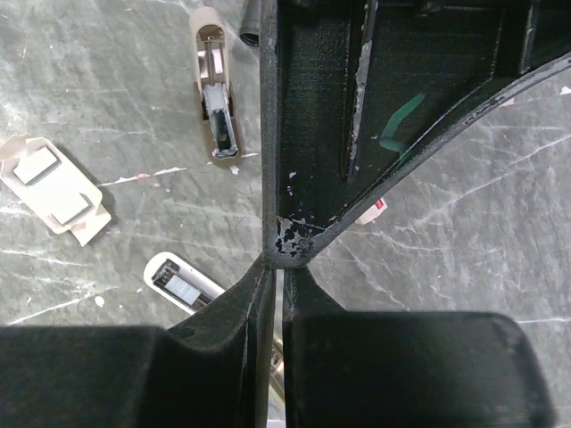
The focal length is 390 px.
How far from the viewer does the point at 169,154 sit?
30.2cm

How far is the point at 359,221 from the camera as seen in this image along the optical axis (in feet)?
1.082

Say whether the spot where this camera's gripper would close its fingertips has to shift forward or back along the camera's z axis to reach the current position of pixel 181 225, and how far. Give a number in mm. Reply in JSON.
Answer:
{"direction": "forward", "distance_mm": 156}

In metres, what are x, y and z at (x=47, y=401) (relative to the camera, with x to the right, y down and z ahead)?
(-0.018, 0.014, 0.030)

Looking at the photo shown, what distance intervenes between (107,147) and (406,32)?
254 mm

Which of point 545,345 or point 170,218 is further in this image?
point 545,345

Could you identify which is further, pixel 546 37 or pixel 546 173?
pixel 546 173

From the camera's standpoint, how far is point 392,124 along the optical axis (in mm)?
106

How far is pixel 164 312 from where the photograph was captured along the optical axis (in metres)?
0.304

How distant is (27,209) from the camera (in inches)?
11.04

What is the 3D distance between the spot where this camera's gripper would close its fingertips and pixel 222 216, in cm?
17.2

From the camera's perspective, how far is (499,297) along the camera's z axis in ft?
1.248

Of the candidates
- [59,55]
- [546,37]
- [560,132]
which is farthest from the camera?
[560,132]

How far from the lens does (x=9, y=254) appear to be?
278 mm

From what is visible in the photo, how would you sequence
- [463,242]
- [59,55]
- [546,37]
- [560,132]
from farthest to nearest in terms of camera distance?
[560,132] > [463,242] > [59,55] > [546,37]

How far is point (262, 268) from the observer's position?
0.122 metres

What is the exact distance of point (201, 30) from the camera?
0.792 feet

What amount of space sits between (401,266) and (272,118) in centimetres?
28.3

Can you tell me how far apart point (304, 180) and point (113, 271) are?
0.761ft

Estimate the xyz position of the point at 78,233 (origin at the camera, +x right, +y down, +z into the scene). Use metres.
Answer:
(-0.150, 0.014, 0.284)

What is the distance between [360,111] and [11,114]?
278 millimetres

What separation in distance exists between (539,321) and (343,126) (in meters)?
0.403

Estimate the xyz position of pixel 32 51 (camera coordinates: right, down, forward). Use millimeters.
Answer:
(-181, -116, 279)

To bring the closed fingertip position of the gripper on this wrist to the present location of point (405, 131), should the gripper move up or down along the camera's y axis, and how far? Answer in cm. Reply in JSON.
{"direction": "up", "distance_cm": 4.1}

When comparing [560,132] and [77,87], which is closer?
[77,87]

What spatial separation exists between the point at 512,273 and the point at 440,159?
0.465 feet

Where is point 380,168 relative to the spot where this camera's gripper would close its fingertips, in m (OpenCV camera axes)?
(0.029, -0.031, -0.038)
